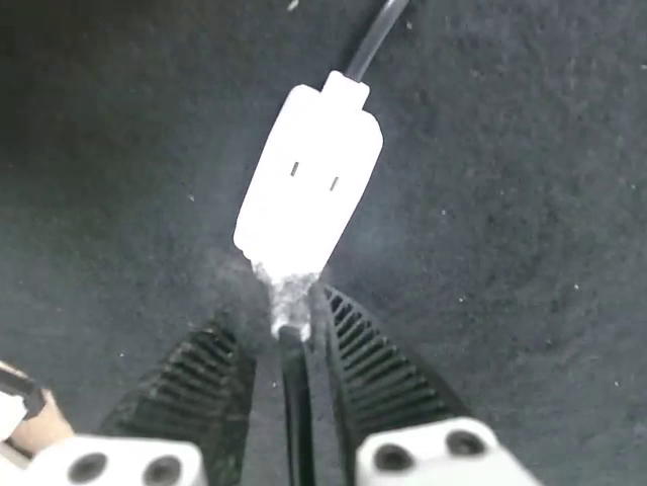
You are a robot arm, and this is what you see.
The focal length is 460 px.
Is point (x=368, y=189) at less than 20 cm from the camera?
yes
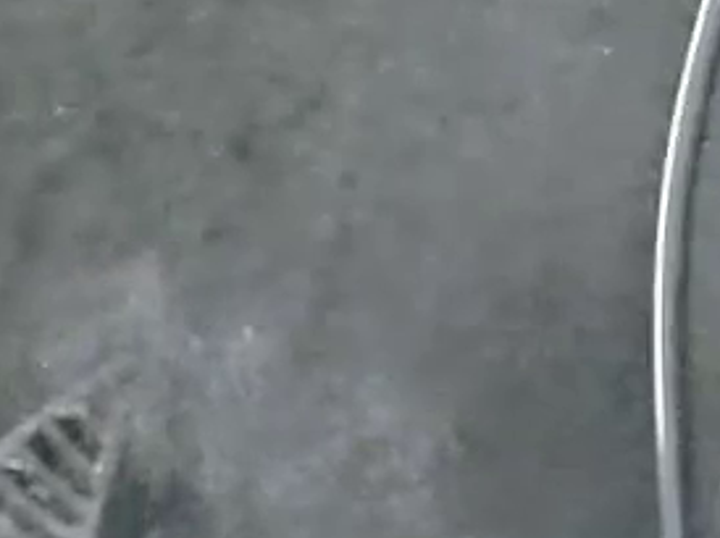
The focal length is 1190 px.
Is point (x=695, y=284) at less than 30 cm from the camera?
yes
